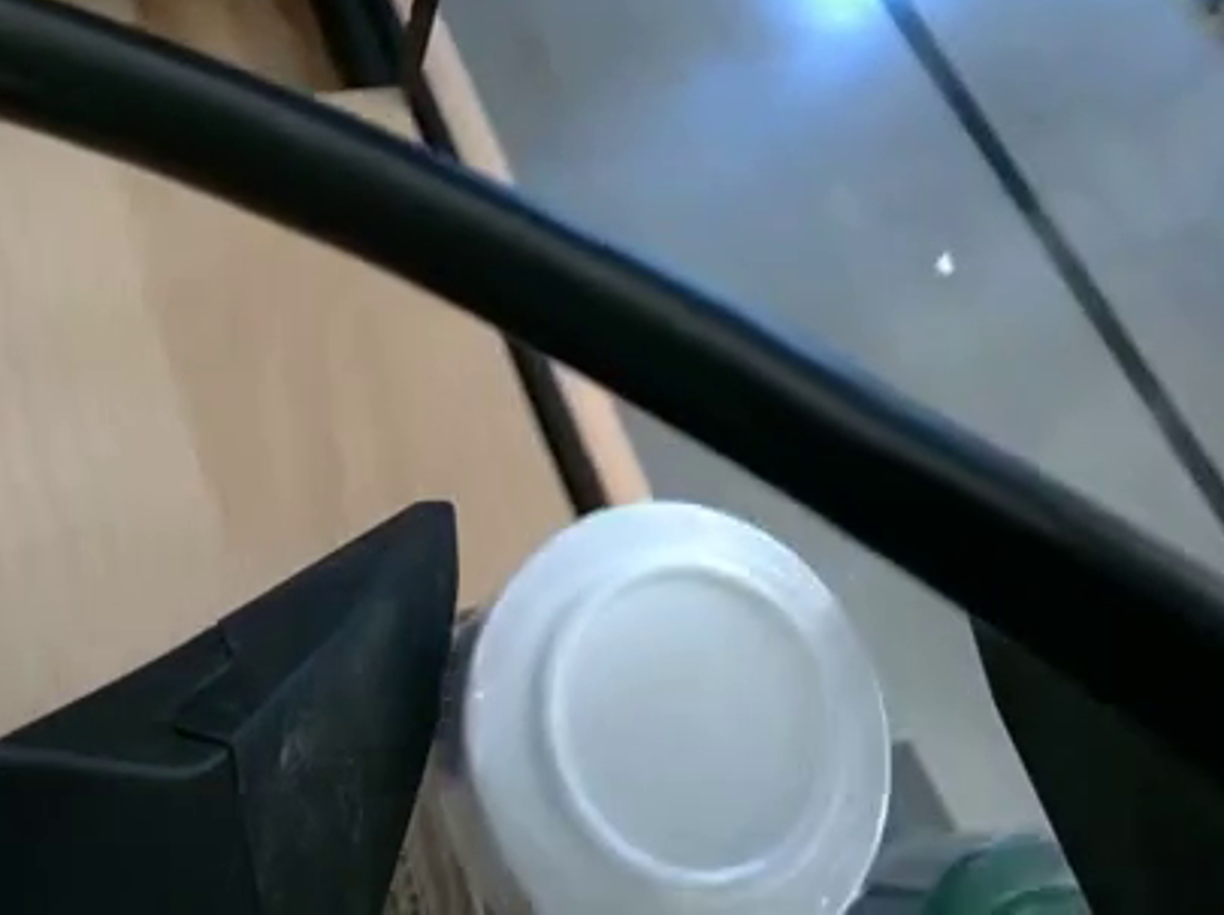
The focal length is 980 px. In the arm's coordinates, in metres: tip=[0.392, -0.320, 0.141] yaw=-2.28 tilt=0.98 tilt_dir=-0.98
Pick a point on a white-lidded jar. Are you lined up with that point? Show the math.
White-lidded jar: pixel (684, 705)
Spot straight below the gripper: (468, 742)
Gap right in the picture ≈ -0.011 m (measured parallel to the ground, though from here the point appears right of the landing spot)
Gap up in the picture ≈ -0.021 m (measured parallel to the ground, though from here the point appears above the landing spot)
Picture right, in the arm's axes = (cos(yaw), sin(yaw)) = (cos(-2.28), sin(-2.28)) = (-0.651, -0.759)
Picture up, in the arm's axes = (-sin(yaw), cos(yaw)) = (0.759, -0.651)
Move = gap right * picture right + gap up * picture up = -0.011 * (-0.651, -0.759) + (-0.021) * (0.759, -0.651) = (-0.009, 0.022) m
Target = tip + move = (0.392, -0.320) + (-0.009, 0.022) = (0.383, -0.298) m
Length of the move = sqrt((-0.009)^2 + 0.022^2) = 0.024 m
Lined up (within 0.02 m)? 0.024 >= 0.02, so no
